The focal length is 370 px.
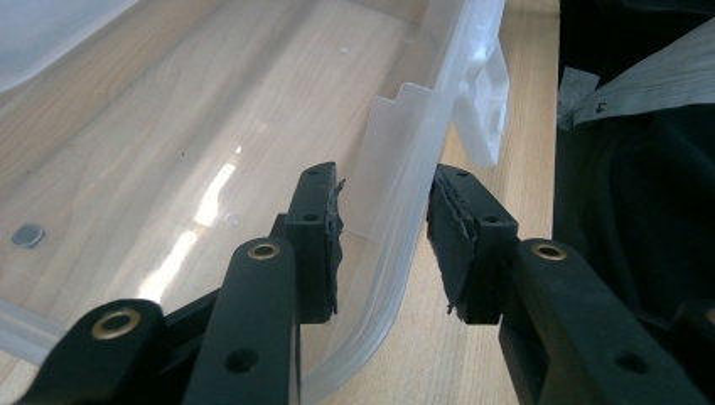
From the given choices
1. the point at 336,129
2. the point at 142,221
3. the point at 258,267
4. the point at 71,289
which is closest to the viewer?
the point at 258,267

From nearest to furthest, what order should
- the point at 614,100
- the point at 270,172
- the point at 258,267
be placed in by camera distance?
the point at 258,267, the point at 270,172, the point at 614,100

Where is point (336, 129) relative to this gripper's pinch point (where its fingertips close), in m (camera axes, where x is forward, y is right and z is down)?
(0.126, -0.018, -0.042)

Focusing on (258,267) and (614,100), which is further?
(614,100)

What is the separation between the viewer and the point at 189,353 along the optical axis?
0.210ft

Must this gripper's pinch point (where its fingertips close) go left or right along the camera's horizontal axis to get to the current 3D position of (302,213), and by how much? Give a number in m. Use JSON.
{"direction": "left", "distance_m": 0.018}

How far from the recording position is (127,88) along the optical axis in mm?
226

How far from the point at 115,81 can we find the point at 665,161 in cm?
35.8

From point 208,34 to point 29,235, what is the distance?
6.84 inches

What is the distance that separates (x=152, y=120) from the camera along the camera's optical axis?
0.707ft

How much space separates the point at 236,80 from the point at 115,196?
0.107m

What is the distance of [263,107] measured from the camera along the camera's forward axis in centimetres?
23.4

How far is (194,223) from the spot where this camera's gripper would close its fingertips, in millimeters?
117

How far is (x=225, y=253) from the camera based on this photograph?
0.179 meters

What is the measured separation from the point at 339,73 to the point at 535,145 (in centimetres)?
14.8

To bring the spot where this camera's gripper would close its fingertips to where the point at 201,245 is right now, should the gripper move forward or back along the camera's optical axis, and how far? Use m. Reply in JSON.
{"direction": "forward", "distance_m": 0.072}

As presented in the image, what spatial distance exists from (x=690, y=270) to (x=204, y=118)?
0.939 ft

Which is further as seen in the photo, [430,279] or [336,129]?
[336,129]

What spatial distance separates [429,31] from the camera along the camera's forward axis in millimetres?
313

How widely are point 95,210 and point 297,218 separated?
15.2cm

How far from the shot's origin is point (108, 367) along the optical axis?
5.1 cm

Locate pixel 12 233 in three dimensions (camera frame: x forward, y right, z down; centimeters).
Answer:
(16.9, -16.0, 1.4)

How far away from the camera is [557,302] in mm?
61

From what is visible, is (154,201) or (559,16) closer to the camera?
(154,201)

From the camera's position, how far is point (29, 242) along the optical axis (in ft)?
0.551

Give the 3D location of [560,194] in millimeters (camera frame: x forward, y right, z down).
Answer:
(280, 156, -6)

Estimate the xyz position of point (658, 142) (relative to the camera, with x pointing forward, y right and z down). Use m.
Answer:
(0.254, 0.211, -0.042)
